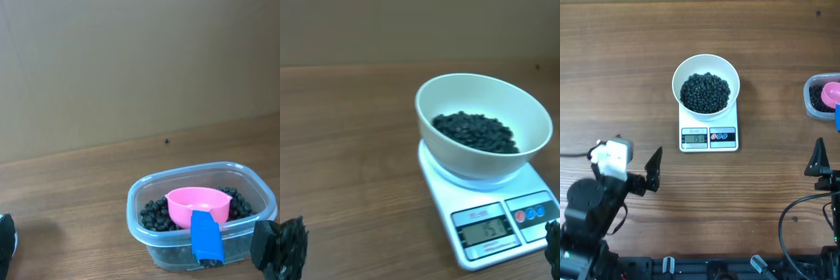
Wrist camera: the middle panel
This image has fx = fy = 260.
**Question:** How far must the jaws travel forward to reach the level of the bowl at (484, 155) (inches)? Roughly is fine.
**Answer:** About 6 inches.

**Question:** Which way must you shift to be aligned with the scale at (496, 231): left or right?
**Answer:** For the scale at (496, 231), it's right.

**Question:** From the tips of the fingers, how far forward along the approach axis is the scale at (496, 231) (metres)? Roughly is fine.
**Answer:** About 0.15 metres, forward only.

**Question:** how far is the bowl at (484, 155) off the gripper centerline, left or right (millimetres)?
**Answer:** Approximately 50 millimetres to the right.

